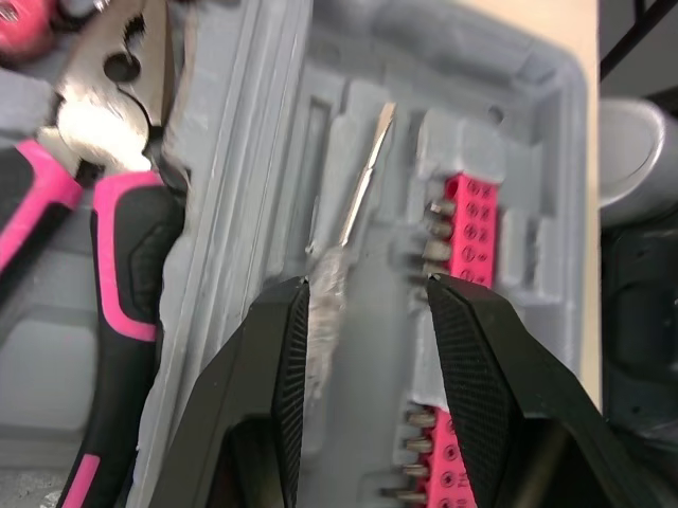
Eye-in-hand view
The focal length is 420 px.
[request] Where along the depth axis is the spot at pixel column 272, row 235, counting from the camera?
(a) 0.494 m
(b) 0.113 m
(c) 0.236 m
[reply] (b)
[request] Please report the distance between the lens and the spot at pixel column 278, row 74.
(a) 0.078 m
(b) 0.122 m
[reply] (b)
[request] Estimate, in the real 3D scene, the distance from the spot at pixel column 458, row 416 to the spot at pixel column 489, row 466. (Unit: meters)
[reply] 0.016 m.
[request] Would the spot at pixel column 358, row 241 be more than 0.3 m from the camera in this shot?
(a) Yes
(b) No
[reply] (b)
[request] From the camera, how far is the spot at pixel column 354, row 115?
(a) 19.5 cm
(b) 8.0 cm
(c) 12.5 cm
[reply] (c)
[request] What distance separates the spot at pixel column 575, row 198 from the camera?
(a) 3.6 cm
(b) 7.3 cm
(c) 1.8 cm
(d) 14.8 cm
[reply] (d)
